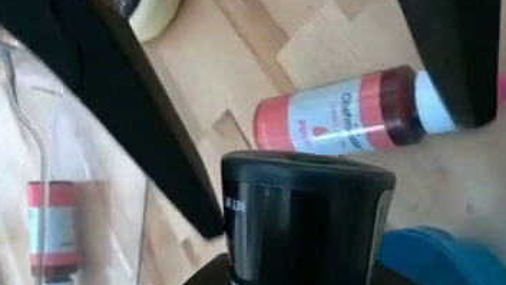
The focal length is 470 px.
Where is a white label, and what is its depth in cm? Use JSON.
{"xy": [324, 110], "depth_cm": 20.8}
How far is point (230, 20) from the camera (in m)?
0.285
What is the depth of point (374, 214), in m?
0.084
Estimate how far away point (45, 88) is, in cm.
42.5
